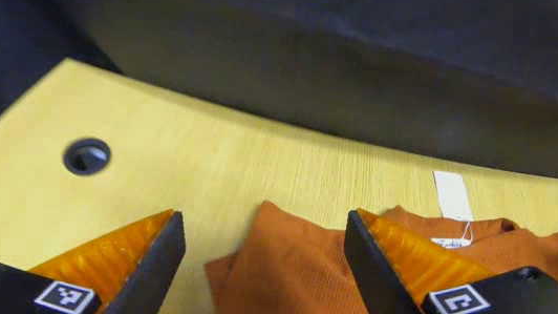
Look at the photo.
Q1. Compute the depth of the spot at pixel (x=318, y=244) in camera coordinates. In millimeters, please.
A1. 288 mm

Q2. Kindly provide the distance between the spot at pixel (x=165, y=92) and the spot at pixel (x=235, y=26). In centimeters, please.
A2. 16.6 cm

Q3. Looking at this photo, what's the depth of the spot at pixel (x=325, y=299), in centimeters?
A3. 25.1 cm

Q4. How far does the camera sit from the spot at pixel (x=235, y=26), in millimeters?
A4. 252 mm

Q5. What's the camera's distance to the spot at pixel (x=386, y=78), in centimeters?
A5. 26.7 cm

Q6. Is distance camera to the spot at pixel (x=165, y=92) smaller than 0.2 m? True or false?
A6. false

